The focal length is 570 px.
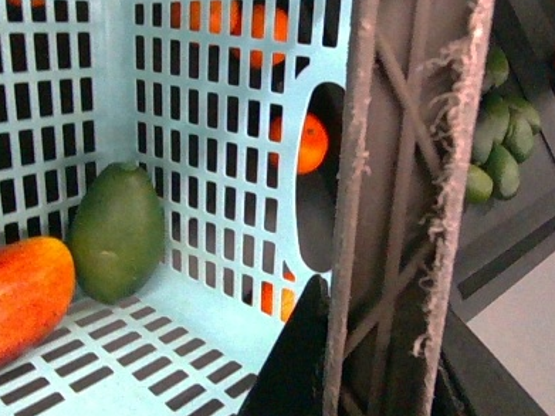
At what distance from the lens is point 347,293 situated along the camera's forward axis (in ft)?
0.217

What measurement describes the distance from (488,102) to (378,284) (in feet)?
2.706

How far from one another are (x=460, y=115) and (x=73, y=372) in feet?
0.938

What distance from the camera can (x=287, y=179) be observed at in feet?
0.991

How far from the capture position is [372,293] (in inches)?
2.68

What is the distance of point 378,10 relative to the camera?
0.061 metres

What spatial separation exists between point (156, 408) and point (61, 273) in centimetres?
9.1

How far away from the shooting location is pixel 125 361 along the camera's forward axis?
12.26 inches

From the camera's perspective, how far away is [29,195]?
13.36 inches

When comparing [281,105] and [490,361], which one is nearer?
[490,361]

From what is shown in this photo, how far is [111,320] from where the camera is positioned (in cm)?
34.2

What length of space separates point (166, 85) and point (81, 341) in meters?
0.152

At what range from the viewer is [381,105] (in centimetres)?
6.3

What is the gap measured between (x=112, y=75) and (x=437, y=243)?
326mm

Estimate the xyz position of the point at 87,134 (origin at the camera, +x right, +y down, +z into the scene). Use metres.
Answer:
(-0.118, -0.046, 0.358)

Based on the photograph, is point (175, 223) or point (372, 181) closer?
point (372, 181)

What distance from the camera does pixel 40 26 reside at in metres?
0.318

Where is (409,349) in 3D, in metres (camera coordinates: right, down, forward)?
(0.016, 0.017, 0.068)

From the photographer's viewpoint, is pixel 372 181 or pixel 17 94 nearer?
pixel 372 181

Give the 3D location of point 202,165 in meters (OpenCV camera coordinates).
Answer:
(-0.044, -0.025, 0.336)

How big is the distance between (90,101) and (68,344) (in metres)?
0.145
